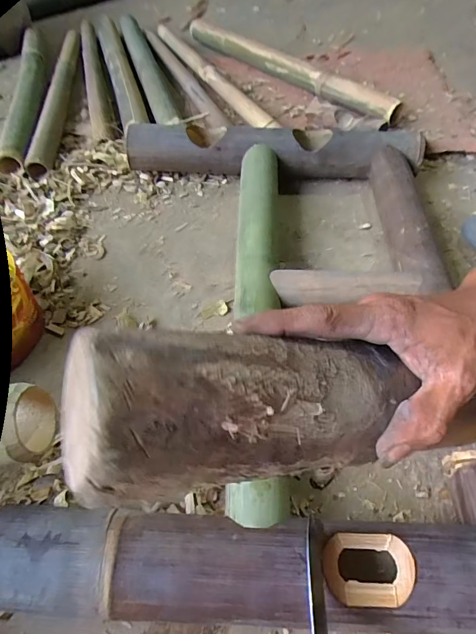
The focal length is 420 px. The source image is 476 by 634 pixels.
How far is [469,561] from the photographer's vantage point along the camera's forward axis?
324 millimetres

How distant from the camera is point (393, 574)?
1.073ft

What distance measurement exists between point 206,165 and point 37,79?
1.836 ft

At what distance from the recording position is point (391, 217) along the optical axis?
59.4cm

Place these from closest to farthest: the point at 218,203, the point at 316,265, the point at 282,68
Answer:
the point at 316,265, the point at 218,203, the point at 282,68

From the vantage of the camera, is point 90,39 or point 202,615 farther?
point 90,39

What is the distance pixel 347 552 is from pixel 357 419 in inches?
7.87

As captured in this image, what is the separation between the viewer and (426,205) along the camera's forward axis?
69.0 centimetres

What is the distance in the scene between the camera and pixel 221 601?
32.2cm

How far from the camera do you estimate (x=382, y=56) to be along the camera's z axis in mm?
982

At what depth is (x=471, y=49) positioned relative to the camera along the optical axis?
102.5 centimetres

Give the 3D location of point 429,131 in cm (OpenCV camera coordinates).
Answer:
(35.8, -34.9, 78.2)

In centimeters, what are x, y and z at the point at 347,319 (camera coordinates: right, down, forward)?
(5.6, 0.1, 21.2)

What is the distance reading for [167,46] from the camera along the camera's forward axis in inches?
43.69

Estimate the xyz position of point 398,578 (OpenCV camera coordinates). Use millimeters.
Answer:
(125, 204, 325)

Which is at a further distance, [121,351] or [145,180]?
[145,180]

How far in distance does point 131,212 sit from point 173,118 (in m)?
0.24

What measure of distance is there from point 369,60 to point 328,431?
1.05 m

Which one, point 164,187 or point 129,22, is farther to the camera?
point 129,22

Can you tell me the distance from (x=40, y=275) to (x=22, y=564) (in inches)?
15.50

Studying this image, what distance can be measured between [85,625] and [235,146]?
656 millimetres

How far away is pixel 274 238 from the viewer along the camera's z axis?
57.6cm

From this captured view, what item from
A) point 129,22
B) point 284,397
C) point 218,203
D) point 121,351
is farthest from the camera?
point 129,22
